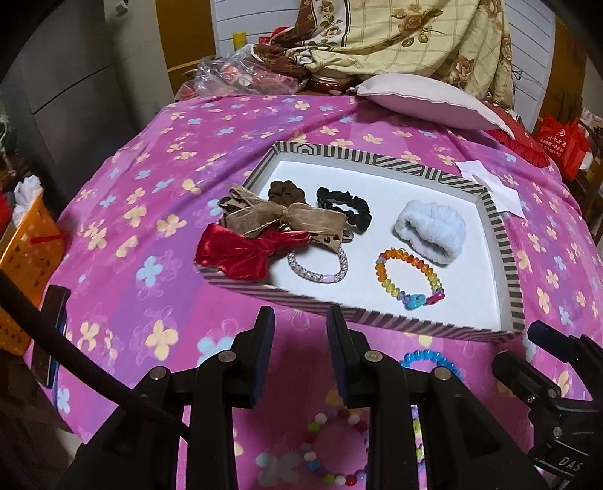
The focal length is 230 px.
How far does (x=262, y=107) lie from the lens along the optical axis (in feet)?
1.689

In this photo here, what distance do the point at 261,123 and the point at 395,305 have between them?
1.491 ft

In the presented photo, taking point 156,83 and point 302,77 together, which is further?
point 156,83

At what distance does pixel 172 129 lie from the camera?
1.493ft

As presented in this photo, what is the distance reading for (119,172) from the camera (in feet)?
1.248

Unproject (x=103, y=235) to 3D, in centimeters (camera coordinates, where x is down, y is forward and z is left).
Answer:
(-2.8, 25.2, 29.8)

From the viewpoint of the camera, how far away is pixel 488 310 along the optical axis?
189 mm

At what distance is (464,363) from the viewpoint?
0.163 m

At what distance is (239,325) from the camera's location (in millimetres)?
198

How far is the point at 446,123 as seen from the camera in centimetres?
42.4

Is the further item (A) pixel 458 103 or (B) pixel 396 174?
(A) pixel 458 103

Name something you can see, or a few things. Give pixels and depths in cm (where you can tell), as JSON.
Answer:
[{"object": "shiny red bow", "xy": [241, 253], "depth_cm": 19.3}, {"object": "black scrunchie", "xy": [345, 207]}, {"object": "pink flowered bedspread", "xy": [151, 211], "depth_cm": 27.8}, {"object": "rainbow bead bracelet", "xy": [409, 277]}, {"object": "tan ribbon bow", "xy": [298, 219], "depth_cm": 21.7}, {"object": "silvery pink hair tie", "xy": [317, 266]}]

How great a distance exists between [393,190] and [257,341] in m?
0.281

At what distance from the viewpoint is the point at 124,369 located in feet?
0.532

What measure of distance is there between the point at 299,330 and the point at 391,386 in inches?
5.50

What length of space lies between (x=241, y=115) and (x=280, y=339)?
522mm

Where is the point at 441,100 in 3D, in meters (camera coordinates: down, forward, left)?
(-0.326, 0.347, -0.297)

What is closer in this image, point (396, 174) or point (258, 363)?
point (258, 363)
